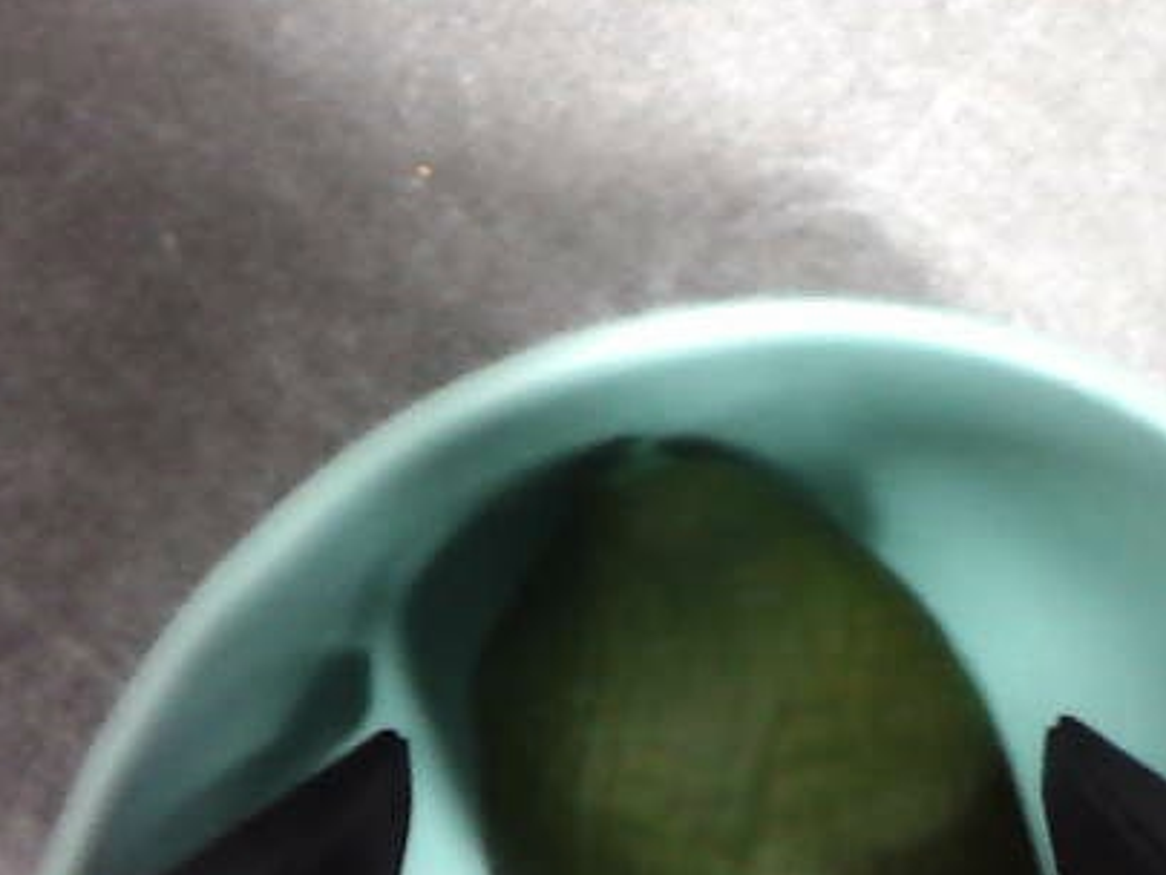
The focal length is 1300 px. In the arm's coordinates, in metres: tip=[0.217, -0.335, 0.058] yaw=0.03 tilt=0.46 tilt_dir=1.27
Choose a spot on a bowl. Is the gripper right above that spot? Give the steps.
Bowl: at (1144, 490)
Going straight down, the gripper lands at: (743, 761)
Error right in the picture: about 0.037 m
Error up in the picture: about 0.026 m
Picture right, in the arm's axes = (cos(yaw), sin(yaw)) = (cos(0.03), sin(0.03)) = (1.000, 0.030)
Picture up, in the arm's axes = (-sin(yaw), cos(yaw)) = (-0.030, 1.000)
Move = error right * picture right + error up * picture up = 0.037 * (1.000, 0.030) + 0.026 * (-0.030, 1.000) = (0.036, 0.027) m
Goal = tip + move = (0.217, -0.335) + (0.036, 0.027) = (0.253, -0.308) m
Distance to move = sqrt(0.036^2 + 0.027^2) = 0.045 m
Lined up (within 0.02 m)? 0.045 >= 0.02, so no
